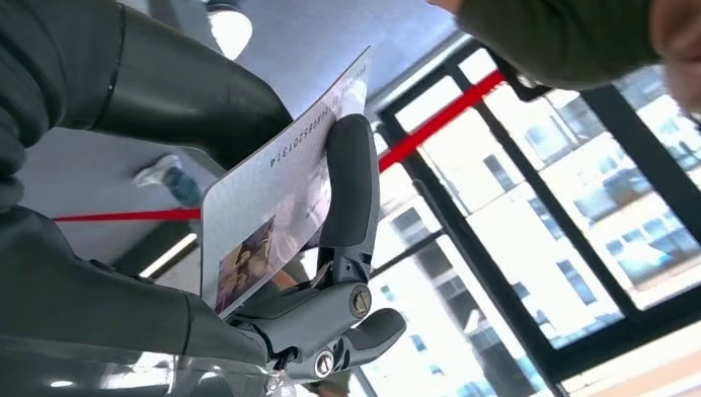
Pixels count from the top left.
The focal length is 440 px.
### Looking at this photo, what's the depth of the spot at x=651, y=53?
~669 mm

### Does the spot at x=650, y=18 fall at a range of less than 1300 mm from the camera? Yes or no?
yes

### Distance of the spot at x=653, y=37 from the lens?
~652 mm

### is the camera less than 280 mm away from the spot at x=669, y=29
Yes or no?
no

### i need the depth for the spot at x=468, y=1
~688 mm

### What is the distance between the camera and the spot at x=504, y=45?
~705 mm

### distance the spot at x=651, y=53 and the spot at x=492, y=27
~230 mm

